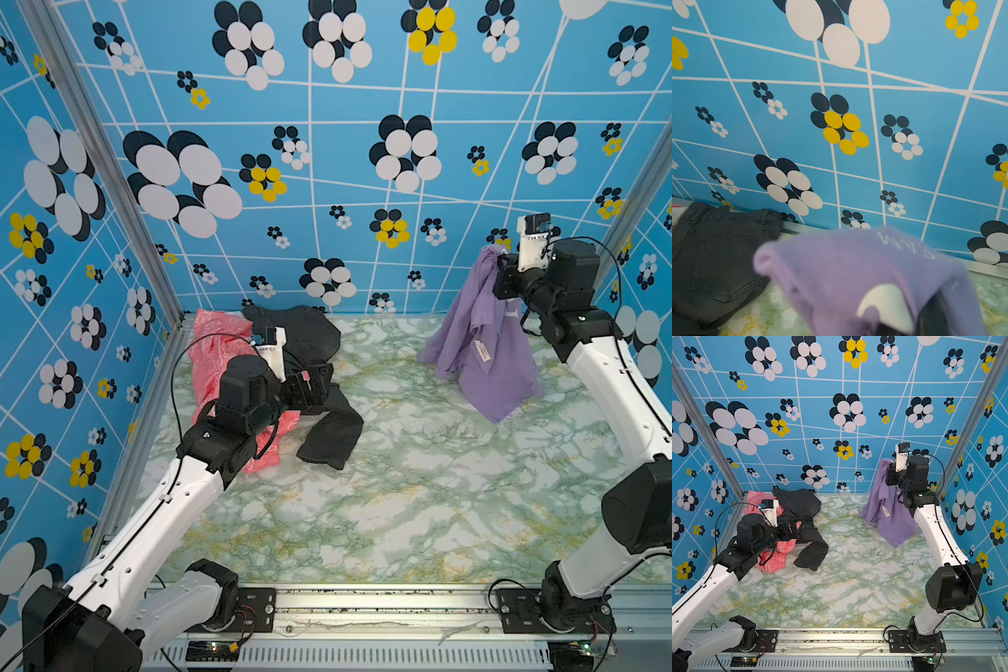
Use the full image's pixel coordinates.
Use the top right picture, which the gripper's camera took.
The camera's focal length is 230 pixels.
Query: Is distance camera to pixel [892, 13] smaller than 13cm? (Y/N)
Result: N.
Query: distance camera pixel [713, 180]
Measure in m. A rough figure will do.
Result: About 0.71m.
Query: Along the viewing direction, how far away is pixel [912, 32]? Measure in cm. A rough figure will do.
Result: About 26cm.
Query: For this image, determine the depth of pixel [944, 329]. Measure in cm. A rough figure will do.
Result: About 7cm.
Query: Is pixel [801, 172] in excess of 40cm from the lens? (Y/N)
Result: Y.
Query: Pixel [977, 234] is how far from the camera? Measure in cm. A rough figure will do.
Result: About 42cm.
